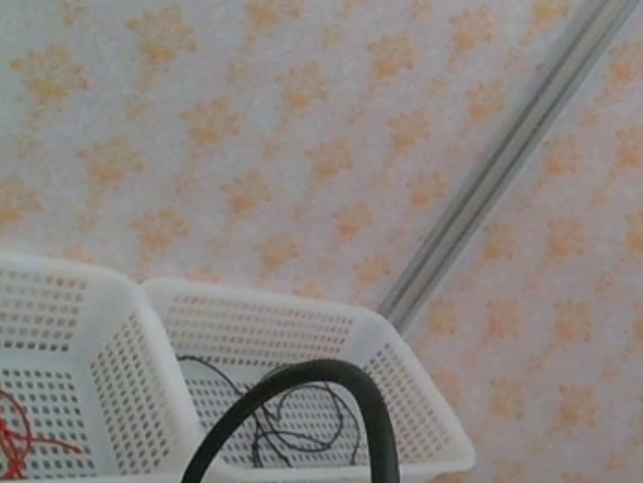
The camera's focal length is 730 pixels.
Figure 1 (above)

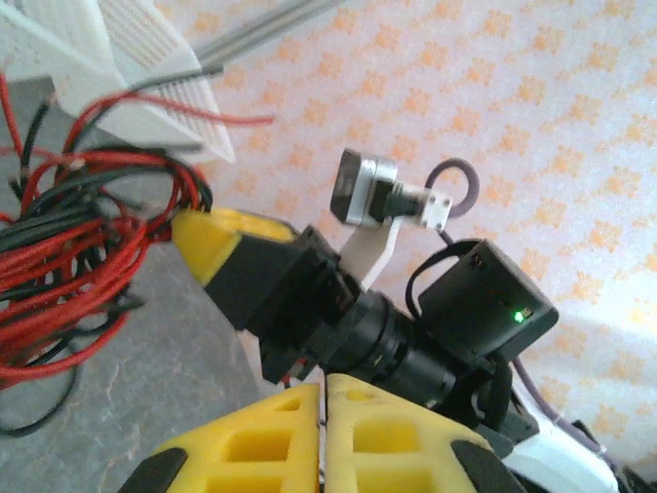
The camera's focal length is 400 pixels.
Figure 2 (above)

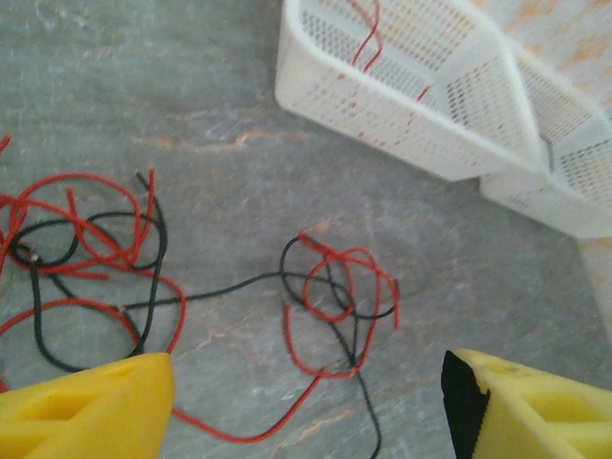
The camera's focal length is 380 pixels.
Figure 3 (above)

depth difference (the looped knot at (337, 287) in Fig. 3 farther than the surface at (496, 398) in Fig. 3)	28.5 cm.
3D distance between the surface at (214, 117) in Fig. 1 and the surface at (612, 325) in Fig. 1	45.1 cm.
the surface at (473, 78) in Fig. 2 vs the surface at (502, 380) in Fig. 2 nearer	The surface at (502, 380) in Fig. 2.
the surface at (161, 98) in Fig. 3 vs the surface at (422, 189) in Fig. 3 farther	The surface at (422, 189) in Fig. 3.
